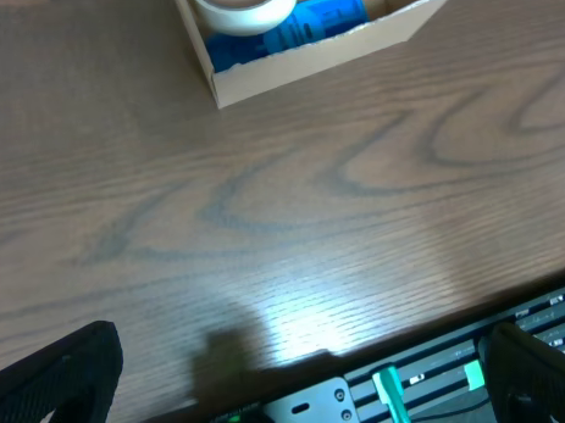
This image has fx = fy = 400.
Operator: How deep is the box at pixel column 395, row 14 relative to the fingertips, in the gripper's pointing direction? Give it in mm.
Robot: 244 millimeters ahead.
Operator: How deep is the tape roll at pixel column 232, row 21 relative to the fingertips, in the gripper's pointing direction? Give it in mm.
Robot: 269 millimeters ahead.
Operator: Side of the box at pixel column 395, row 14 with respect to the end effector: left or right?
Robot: Right, that's it.
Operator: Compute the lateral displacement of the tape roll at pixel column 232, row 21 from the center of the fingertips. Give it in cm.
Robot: Probably 5.2 centimeters to the left.
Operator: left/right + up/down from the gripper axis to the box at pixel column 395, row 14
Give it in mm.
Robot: Move 70 millimeters to the right and 70 millimeters up.
